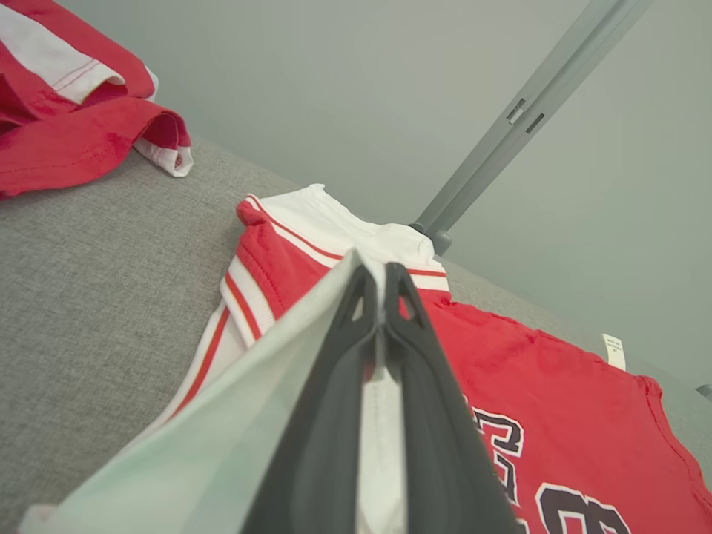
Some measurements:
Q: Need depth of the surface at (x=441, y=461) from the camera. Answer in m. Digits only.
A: 0.059
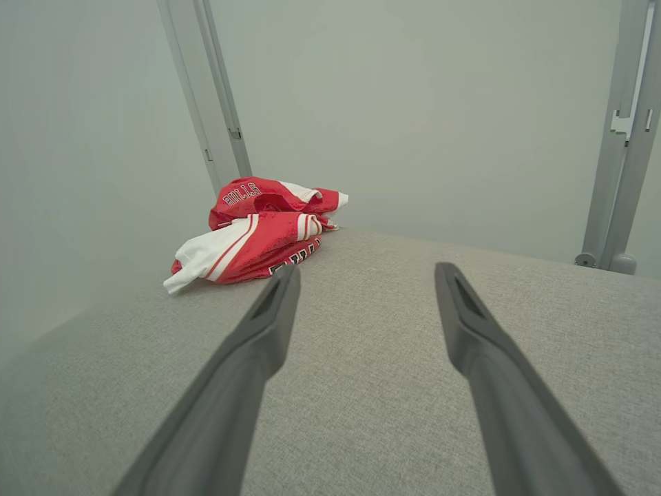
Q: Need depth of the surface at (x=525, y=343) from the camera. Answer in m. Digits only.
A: 0.272
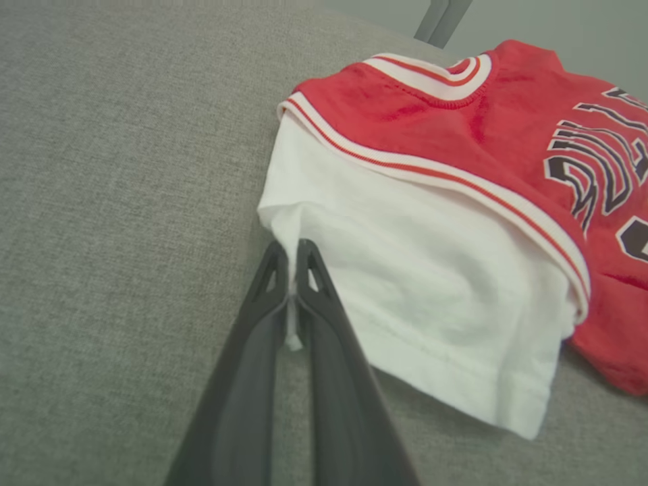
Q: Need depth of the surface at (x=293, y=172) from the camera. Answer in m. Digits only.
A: 0.148
